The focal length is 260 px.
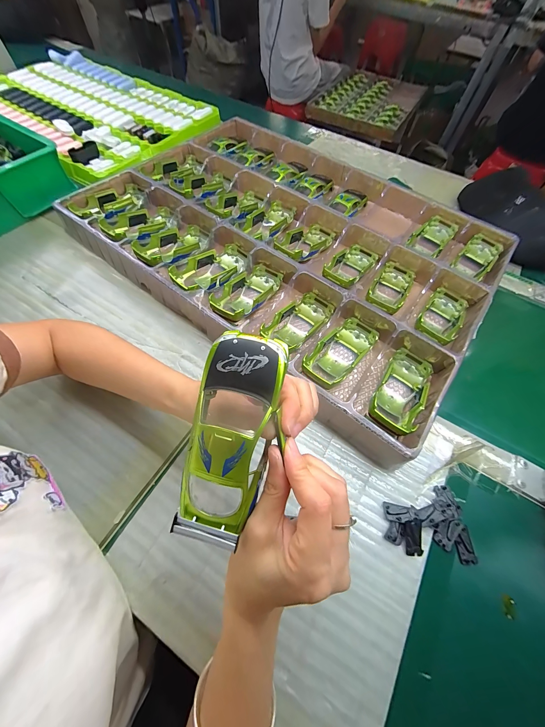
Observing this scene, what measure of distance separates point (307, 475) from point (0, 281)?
54.9 centimetres

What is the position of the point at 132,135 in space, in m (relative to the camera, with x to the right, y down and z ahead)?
(-0.326, -0.532, 0.595)

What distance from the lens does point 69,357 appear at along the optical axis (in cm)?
26.4

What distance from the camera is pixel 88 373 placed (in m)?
0.274

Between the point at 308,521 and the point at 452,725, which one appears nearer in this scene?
the point at 308,521

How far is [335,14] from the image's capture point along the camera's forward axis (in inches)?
52.38

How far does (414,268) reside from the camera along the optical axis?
0.424 meters

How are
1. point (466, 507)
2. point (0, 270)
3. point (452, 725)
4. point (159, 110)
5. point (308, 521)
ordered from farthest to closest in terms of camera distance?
point (159, 110) → point (0, 270) → point (466, 507) → point (452, 725) → point (308, 521)

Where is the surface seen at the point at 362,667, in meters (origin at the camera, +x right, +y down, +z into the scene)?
(0.077, 0.261, 0.219)

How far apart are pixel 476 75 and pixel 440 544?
225.3 centimetres

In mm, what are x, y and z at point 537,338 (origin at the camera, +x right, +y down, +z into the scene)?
(512, -49, 493)

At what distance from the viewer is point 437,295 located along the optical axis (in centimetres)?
41.7

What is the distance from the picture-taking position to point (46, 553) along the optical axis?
184 millimetres

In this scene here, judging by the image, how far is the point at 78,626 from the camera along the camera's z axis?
17.0 cm

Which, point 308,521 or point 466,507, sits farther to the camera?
point 466,507

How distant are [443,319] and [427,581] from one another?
34.1cm

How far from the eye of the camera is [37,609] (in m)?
0.156

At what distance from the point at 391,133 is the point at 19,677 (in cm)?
171.9

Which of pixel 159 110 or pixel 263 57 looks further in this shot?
pixel 263 57

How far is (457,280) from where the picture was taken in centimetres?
39.5

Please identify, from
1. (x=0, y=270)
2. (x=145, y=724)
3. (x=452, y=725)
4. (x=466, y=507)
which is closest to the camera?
(x=452, y=725)

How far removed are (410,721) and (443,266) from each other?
1.643 feet

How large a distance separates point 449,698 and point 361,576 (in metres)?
0.101
